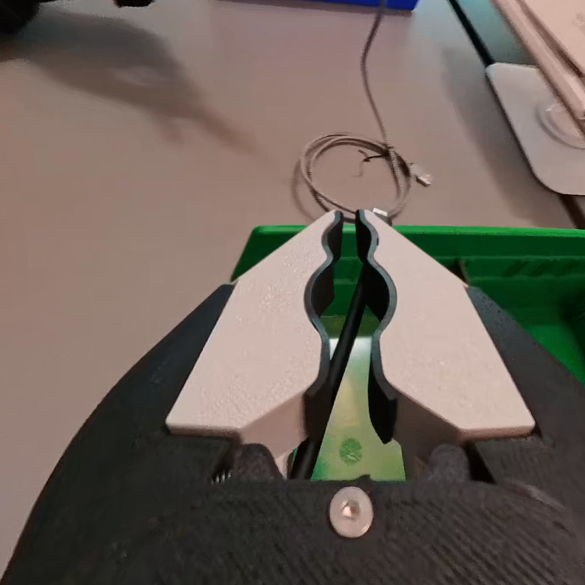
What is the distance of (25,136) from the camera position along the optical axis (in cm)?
33.4

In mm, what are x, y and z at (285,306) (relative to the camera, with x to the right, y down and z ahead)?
(0, 2, 90)

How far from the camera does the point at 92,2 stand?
1.354 feet

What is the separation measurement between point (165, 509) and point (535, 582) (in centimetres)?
4.6

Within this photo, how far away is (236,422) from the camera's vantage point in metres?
0.069

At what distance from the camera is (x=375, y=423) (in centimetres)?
23.0

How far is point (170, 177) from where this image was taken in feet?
1.086

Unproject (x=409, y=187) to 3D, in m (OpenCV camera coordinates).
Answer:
(0.117, -0.104, 0.347)

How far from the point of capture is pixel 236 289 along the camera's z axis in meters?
0.098

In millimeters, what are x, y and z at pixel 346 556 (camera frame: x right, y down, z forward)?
(7, 31, 49)

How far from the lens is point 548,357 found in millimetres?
71

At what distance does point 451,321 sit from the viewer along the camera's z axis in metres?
0.081

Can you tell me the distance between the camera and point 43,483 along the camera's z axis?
0.244 metres
